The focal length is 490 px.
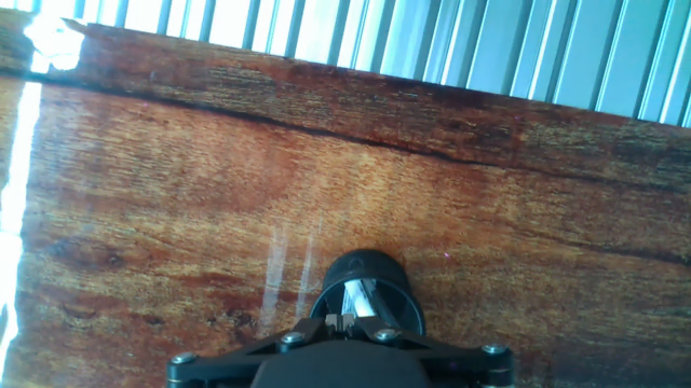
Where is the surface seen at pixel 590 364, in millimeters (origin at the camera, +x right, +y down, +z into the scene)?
(228, 166, 463)

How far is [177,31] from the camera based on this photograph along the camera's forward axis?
0.451 meters

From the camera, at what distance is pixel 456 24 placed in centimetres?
44.2

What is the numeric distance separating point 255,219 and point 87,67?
8.26 inches

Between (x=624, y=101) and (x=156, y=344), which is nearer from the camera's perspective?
(x=624, y=101)

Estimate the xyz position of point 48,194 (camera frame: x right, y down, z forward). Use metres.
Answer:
(-0.288, 0.005, 0.469)

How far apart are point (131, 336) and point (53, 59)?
10.79 inches

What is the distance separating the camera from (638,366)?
461 millimetres

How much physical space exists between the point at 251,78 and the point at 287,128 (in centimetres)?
5.7

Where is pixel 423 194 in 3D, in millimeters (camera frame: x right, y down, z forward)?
(70, 5, 455)

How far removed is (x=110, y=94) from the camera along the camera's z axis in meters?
0.458

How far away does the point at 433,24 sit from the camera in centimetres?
44.2

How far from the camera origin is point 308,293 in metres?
0.468

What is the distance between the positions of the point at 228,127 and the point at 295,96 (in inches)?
2.73

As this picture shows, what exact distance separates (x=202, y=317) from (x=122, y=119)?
0.204m

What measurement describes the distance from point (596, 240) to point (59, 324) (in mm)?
521

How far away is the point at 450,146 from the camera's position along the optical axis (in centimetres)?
45.0

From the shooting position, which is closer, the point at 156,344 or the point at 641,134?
the point at 641,134

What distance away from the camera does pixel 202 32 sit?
17.73 inches

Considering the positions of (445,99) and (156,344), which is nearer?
(445,99)

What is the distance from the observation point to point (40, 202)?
470mm
